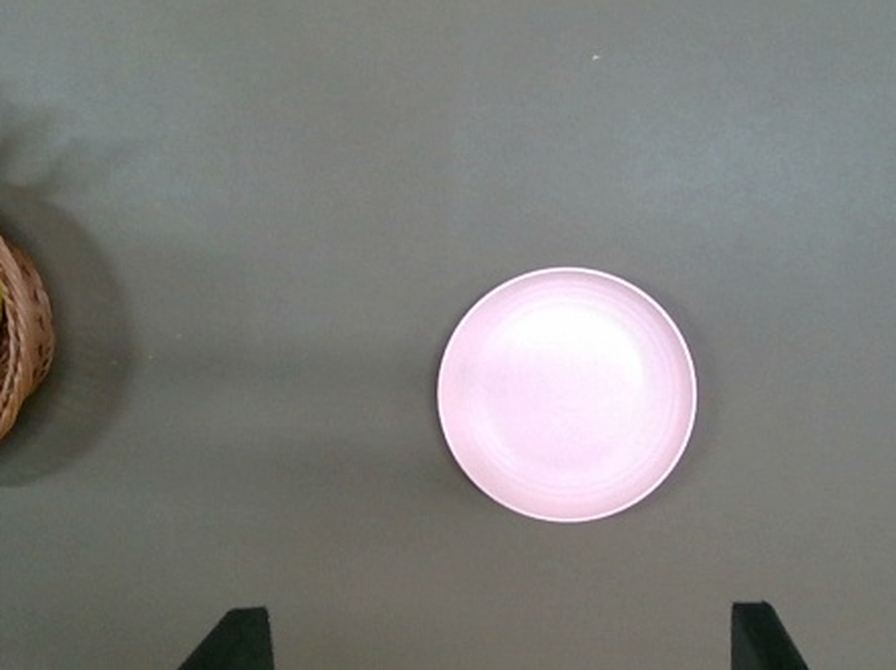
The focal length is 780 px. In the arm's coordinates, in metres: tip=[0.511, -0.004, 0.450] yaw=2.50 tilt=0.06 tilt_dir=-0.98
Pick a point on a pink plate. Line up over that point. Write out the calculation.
Pink plate: pixel (568, 395)
Where the gripper would land: (567, 359)
Offset right in the image ≈ 0.000 m
Offset up in the image ≈ -0.029 m
Image right, in the arm's axes = (cos(yaw), sin(yaw)) = (cos(2.50), sin(2.50)) = (-0.801, 0.598)
Image up, in the arm's axes = (-sin(yaw), cos(yaw)) = (-0.598, -0.801)
Move = offset right × image right + offset up × image up = 0.000 × (-0.801, 0.598) + (-0.029) × (-0.598, -0.801) = (0.017, 0.023) m
New position = tip + move = (0.511, -0.004) + (0.017, 0.023) = (0.528, 0.019) m
Distance to move = √(0.017² + 0.023²) = 0.029 m
Lined up already (within 0.02 m)? 0.029 ≥ 0.02, so no
